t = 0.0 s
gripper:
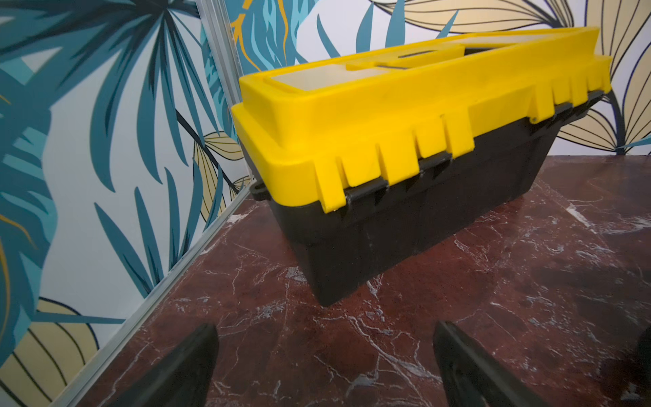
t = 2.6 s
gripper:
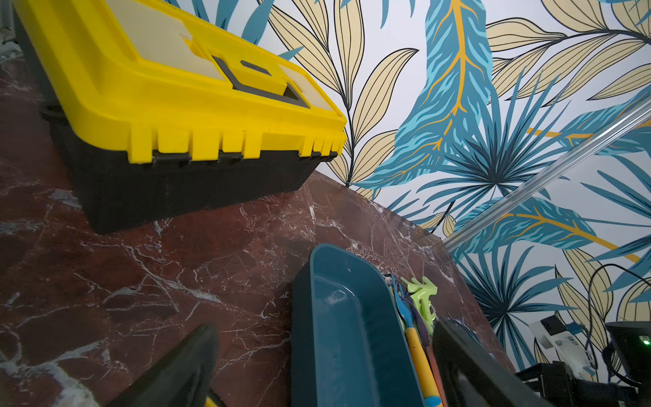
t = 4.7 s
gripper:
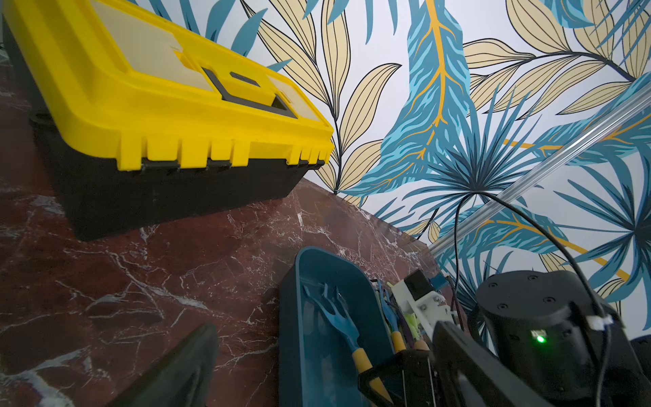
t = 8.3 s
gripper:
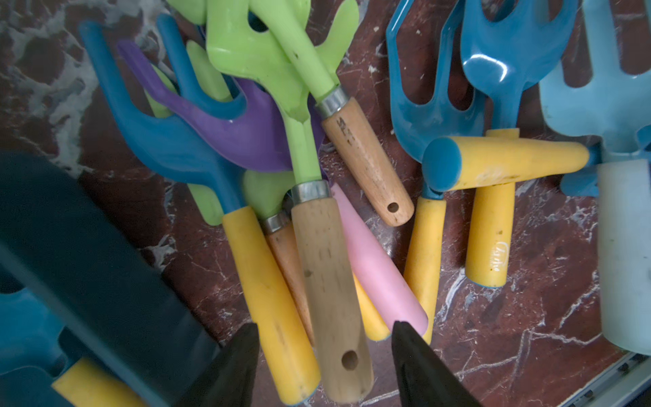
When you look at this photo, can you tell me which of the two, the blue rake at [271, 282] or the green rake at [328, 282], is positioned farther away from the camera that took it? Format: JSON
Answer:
{"result": "blue rake"}
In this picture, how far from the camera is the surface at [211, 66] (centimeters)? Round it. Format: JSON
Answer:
{"result_cm": 12}
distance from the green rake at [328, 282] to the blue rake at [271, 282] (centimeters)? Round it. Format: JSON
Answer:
{"result_cm": 4}
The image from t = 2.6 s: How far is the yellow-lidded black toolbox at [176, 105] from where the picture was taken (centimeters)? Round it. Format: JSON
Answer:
{"result_cm": 18}
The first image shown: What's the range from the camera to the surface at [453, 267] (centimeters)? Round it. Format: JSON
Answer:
{"result_cm": 24}
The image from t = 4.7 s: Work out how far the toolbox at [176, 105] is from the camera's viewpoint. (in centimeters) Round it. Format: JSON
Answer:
{"result_cm": 18}
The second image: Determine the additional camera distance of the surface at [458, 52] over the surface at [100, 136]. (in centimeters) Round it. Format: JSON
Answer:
{"result_cm": 34}
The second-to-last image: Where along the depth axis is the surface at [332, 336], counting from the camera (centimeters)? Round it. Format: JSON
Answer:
{"result_cm": 35}
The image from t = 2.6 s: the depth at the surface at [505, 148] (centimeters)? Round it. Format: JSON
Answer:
{"result_cm": 67}
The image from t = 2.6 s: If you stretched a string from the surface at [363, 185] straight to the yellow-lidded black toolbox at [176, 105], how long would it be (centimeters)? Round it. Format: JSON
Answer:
{"result_cm": 56}
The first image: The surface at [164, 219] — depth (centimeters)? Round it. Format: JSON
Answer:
{"result_cm": 34}
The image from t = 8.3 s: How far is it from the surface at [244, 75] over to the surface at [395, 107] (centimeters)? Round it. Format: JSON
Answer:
{"result_cm": 9}
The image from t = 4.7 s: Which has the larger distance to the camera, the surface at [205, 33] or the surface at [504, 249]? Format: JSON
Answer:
{"result": "surface at [504, 249]"}
